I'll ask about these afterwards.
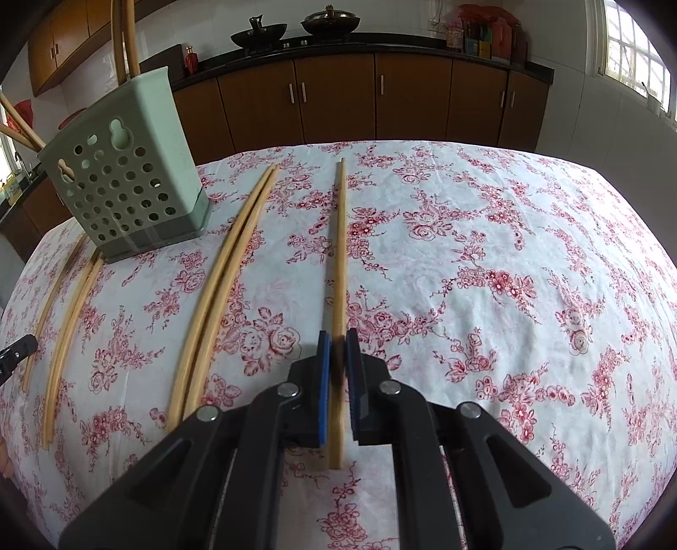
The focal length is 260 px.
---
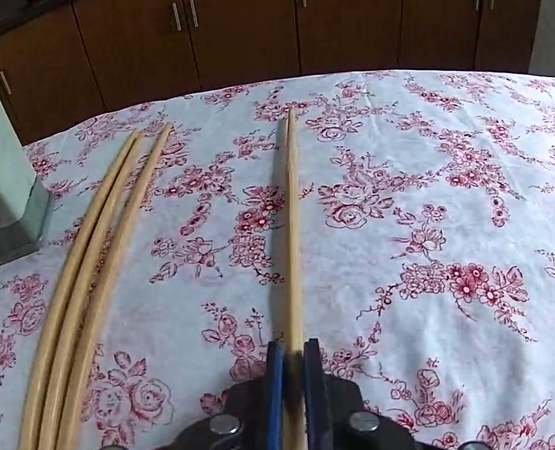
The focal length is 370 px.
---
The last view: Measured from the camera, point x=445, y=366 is 114 mm away.
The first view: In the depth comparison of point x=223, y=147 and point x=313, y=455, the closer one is point x=313, y=455.
